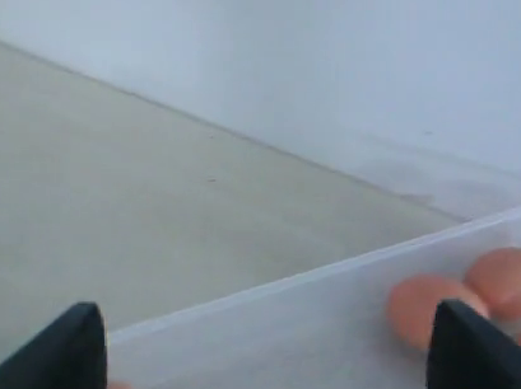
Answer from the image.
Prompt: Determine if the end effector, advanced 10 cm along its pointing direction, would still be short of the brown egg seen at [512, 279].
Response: yes

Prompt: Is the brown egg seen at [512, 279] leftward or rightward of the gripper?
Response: right

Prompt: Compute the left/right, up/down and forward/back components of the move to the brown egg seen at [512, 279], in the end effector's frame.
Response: 14.4 cm right, 11.3 cm down, 22.3 cm forward

